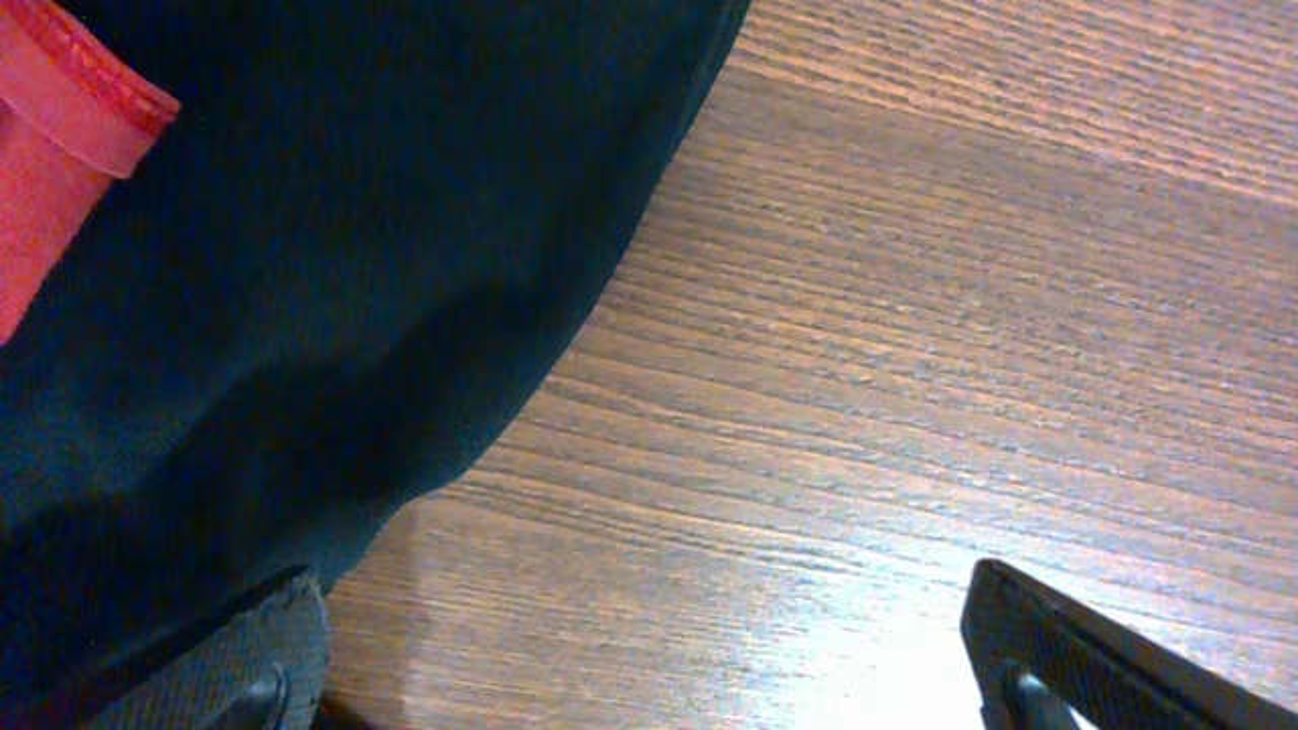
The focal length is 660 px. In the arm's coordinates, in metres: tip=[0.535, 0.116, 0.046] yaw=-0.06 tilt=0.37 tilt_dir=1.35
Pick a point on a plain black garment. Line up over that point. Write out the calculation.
Plain black garment: pixel (313, 305)
Going straight down, the gripper lands at: (631, 499)
Gap right in the picture ≈ -0.063 m
Gap up in the picture ≈ 0.041 m
Picture right, in the arm's axes = (cos(yaw), sin(yaw)) = (cos(-0.06), sin(-0.06)) = (0.998, -0.060)
Picture up, in the arm's axes = (-sin(yaw), cos(yaw)) = (0.060, 0.998)
Move = gap right × picture right + gap up × picture up = -0.063 × (0.998, -0.060) + 0.041 × (0.060, 0.998) = (-0.060, 0.045) m
Target = tip + move = (0.535, 0.116) + (-0.060, 0.045) = (0.475, 0.161) m
Length of the move = √((-0.060)² + 0.045²) = 0.075 m
Already lined up (within 0.02 m)? 0.075 ≥ 0.02, so no
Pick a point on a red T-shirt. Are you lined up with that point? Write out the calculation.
Red T-shirt: pixel (88, 114)
Going straight down, the gripper lands at: (631, 499)
Gap right in the picture ≈ -0.086 m
Gap up in the picture ≈ 0.071 m
Picture right, in the arm's axes = (cos(yaw), sin(yaw)) = (cos(-0.06), sin(-0.06)) = (0.998, -0.060)
Picture up, in the arm's axes = (-sin(yaw), cos(yaw)) = (0.060, 0.998)
Move = gap right × picture right + gap up × picture up = -0.086 × (0.998, -0.060) + 0.071 × (0.060, 0.998) = (-0.082, 0.076) m
Target = tip + move = (0.535, 0.116) + (-0.082, 0.076) = (0.453, 0.192) m
Length of the move = √((-0.082)² + 0.076²) = 0.112 m
Lined up (within 0.02 m)? 0.112 ≥ 0.02, so no
